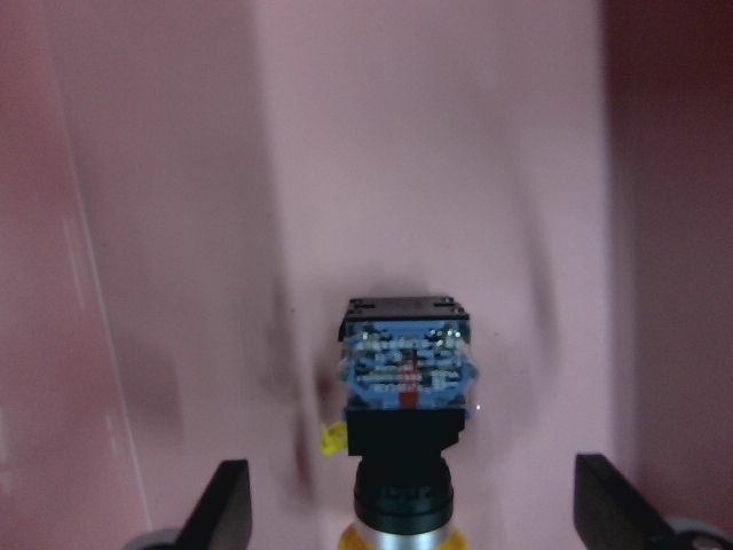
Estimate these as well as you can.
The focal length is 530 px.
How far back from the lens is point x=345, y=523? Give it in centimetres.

18.0 centimeters

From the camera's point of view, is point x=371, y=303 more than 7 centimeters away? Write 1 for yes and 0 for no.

1

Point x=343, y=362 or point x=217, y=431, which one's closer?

Point x=343, y=362

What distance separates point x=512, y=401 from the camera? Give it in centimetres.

17.4 centimeters

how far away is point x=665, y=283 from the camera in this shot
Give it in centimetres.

16.6 centimeters

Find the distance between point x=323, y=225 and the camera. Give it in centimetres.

16.1 centimeters

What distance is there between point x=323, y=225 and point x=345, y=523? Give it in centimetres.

10.1 centimeters

